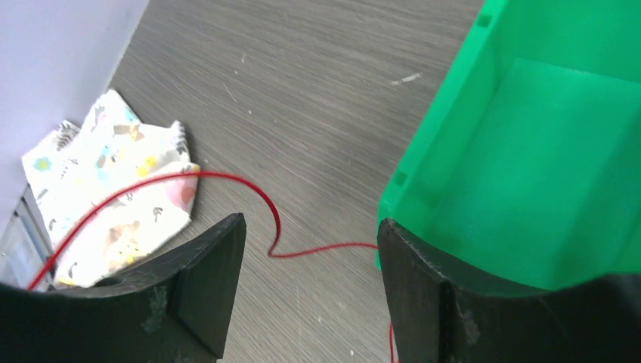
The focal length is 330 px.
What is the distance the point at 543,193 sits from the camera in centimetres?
19.9

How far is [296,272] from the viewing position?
276mm

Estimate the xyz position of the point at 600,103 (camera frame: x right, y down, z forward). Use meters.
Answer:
(0.170, -0.049, 0.194)

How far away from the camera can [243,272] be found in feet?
0.996

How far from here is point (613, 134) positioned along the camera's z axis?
188mm

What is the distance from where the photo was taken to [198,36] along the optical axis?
40.1 centimetres

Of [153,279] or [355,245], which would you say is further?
[355,245]

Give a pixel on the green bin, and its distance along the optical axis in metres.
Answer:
(528, 151), 0.207 metres

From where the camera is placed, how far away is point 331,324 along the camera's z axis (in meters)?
0.254

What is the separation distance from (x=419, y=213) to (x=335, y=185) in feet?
0.287

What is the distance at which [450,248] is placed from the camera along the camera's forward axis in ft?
0.720

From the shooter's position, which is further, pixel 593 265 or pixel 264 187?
pixel 264 187

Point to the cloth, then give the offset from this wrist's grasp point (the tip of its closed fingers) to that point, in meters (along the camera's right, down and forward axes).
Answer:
[113,175], offset (-0.245, -0.031, 0.247)

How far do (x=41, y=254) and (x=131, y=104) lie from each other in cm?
27.3

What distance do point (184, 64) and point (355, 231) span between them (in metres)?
0.308

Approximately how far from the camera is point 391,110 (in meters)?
0.261

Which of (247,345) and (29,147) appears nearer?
(247,345)

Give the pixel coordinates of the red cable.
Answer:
(276,219)

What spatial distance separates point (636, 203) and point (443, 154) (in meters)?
0.107

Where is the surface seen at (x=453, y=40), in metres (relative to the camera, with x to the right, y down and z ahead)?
(0.104, -0.110, 0.246)
